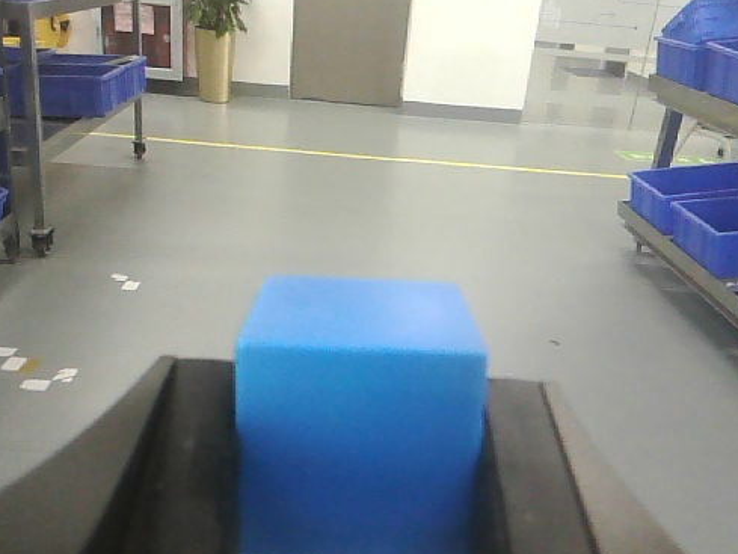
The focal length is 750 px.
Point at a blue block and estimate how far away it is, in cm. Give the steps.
Position in the image: (361, 375)
Edges: (237, 416), (482, 427)
Size in the image = √((482 − 237)² + (427 − 416)²) = 245 px
Actual size ≈ 3.2 cm
Distance = focal length × actual size / size in the image = 750 × 3.2 / 245 = 9.8 cm
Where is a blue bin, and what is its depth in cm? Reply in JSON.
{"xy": [655, 189], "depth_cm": 277.2}
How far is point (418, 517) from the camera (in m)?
0.102
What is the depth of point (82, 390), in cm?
189.0
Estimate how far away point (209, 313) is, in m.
2.343
